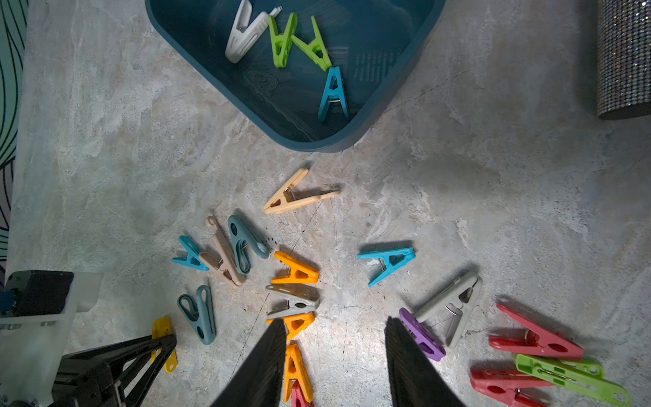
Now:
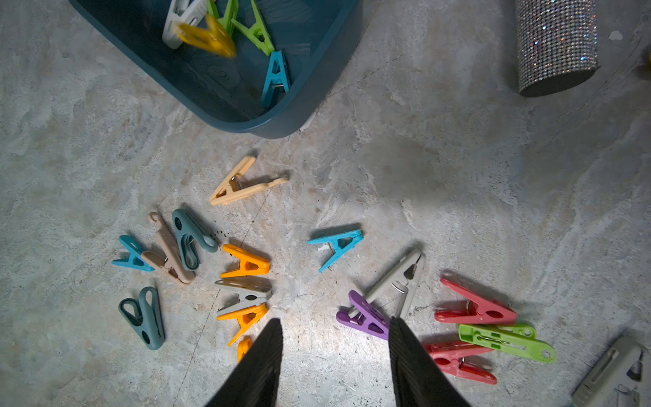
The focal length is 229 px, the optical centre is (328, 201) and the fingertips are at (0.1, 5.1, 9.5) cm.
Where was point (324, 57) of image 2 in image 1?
[393, 83]
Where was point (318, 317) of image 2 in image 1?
[364, 330]
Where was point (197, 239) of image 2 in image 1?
[251, 245]
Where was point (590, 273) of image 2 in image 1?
out of view
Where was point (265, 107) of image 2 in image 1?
[321, 122]
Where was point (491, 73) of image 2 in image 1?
[563, 93]
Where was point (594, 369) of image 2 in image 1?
out of view
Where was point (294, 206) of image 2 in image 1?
[345, 219]
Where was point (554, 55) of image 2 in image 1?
[648, 79]
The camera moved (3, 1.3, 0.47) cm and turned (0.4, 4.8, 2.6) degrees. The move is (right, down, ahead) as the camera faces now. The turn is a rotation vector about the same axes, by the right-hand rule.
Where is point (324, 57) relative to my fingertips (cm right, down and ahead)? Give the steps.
In image 1: (393, 83)
Lens distortion: small
Corrected for the turn = (393, 83) rotated by (-0.4, -4.8, -2.6) degrees = (367, 85)
Shift in x = 367 - 324 = 43 px
Pixels from centre = 367 - 328 = 39 px
Depth = (focal length × move right - pixels from centre × move ahead) / shift = (229 × 3 - 39 × 0.47) / 43 = (687 - 18.33) / 43 = 668.67 / 43 = 15.6 cm
Right of the camera ≈ -0.3 cm
Down from the camera ≈ -9.1 cm
From the fingertips = (right, down, depth) - fingertips = (-0.3, -9.1, 15.6) - (0.1, 5.1, 9.5) = (-0.4, -14.2, 6.1) cm
Is that point where the fingertips would close? no
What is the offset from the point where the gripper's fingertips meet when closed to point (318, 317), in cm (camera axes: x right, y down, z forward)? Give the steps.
In image 1: (364, 330)
Lens distortion: small
Corrected for the turn = (364, 330) rotated by (-0.4, -4.8, -2.6) degrees = (350, 329)
Shift in x = 350 - 318 = 32 px
Pixels from centre = 350 - 328 = 22 px
Depth = (focal length × move right - pixels from centre × move ahead) / shift = (229 × 3 - 22 × 0.47) / 32 = (687 - 10.34) / 32 = 676.66 / 32 = 21.1 cm
Right of the camera ≈ -0.9 cm
Down from the camera ≈ 10.1 cm
From the fingertips = (right, down, depth) - fingertips = (-0.9, 10.1, 21.1) - (0.1, 5.1, 9.5) = (-1.0, 5.0, 11.6) cm
Is that point where the fingertips would close? no
